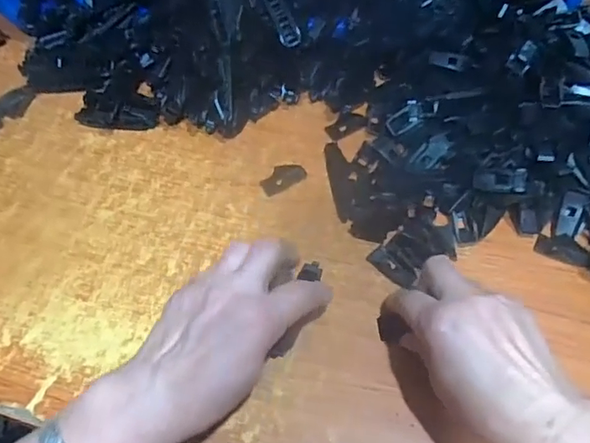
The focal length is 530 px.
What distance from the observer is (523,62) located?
18.84 inches

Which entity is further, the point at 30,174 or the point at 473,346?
the point at 30,174

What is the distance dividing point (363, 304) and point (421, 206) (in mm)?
108

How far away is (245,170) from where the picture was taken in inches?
19.47

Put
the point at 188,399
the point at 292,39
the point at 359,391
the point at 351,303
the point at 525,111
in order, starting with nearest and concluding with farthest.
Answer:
1. the point at 188,399
2. the point at 359,391
3. the point at 351,303
4. the point at 525,111
5. the point at 292,39

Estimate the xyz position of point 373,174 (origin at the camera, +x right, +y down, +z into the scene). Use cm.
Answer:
(7.1, -4.3, 48.4)

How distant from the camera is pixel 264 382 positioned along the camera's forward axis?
0.38 metres

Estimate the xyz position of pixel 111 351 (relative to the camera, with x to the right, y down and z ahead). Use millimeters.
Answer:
(-135, 96, 395)

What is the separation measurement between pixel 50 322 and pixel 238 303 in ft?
0.57

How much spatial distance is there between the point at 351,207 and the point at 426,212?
0.213 ft

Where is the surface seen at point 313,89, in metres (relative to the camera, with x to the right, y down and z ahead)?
(0.019, -0.134, 0.540)

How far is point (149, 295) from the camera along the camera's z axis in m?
0.42

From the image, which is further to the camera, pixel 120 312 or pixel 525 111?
pixel 525 111

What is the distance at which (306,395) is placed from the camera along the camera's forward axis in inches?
14.83

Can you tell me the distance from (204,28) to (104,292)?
27.7 cm

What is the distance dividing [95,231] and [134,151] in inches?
3.67

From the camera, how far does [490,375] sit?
302 mm

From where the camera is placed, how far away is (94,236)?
1.481ft

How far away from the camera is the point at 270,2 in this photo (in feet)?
1.75

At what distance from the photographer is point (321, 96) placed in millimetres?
540

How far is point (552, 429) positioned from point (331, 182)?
0.27 metres

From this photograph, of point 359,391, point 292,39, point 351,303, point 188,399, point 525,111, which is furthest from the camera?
point 292,39
